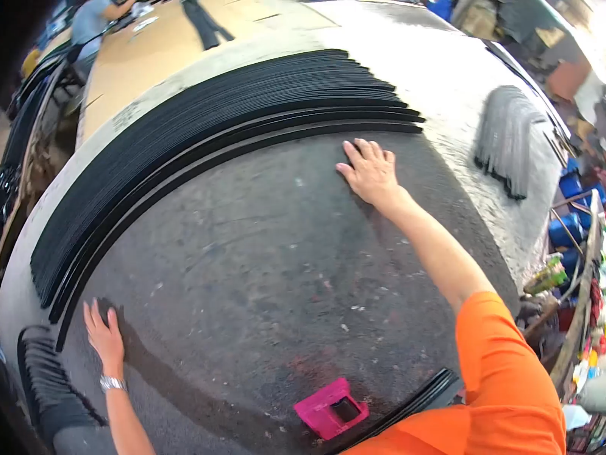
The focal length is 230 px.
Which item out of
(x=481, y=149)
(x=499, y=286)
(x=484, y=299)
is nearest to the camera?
(x=484, y=299)

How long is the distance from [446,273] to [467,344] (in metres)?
0.120

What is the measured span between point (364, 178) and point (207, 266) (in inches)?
13.44

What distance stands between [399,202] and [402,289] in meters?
0.176

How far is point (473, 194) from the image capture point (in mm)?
581

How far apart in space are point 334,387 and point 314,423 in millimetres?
83

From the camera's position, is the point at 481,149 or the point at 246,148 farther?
the point at 481,149

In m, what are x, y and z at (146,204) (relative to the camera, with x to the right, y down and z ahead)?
(-0.346, -0.051, 0.427)

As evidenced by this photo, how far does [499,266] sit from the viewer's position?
0.440 m

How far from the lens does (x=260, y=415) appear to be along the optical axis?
339mm

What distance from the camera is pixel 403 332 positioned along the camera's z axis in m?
0.397

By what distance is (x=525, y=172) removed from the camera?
62.3 centimetres

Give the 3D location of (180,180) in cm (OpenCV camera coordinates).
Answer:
(-26.7, -10.1, 44.6)

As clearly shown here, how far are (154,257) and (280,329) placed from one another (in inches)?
11.62

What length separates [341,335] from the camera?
396 mm

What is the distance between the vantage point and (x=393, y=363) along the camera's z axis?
15.07 inches

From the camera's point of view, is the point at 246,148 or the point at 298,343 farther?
the point at 246,148

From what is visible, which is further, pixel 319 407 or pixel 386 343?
pixel 386 343

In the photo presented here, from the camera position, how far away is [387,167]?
0.437m

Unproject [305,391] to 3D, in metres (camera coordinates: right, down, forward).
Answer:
(-0.005, 0.309, 0.363)

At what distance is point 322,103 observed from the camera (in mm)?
491

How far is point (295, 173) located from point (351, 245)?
18.4 cm

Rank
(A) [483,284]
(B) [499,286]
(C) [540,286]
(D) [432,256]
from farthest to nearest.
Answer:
(C) [540,286]
(B) [499,286]
(D) [432,256]
(A) [483,284]
